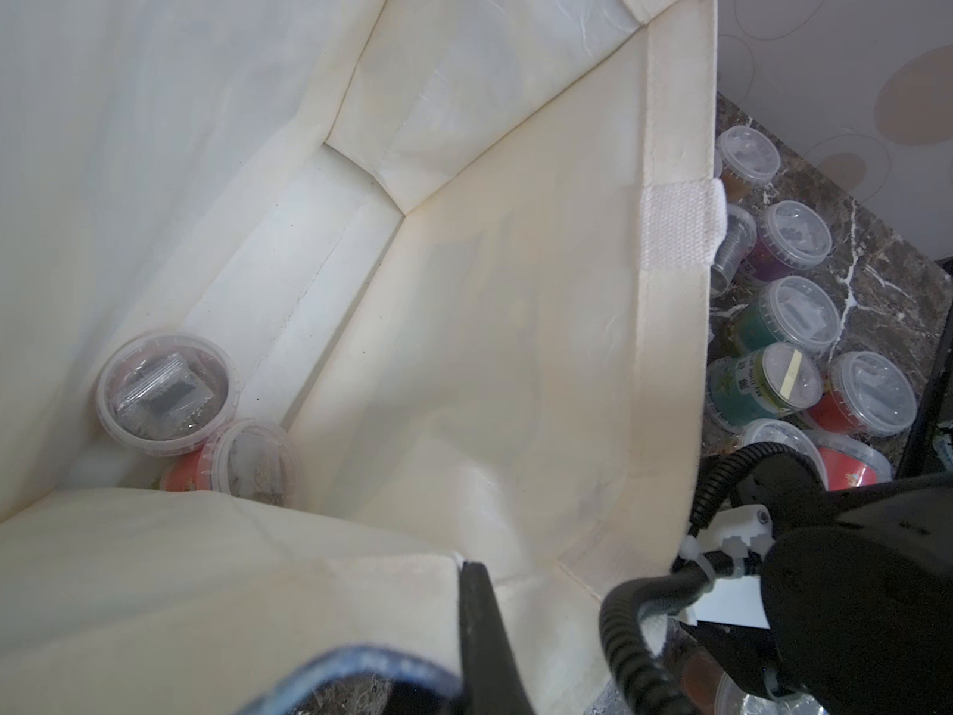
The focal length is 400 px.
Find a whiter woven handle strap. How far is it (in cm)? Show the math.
Position in the image: (682, 229)
Endpoints: (681, 182), (684, 268)
Span in pixels = √((684 - 681)² + (268 - 182)²) = 86 px
True span ≈ 3.5 cm
Distance = focal length × true span / span in pixels = 400 × 3.5 / 86 = 16.3 cm
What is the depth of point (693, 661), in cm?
29.2
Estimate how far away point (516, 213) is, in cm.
25.0
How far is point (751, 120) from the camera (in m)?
0.576
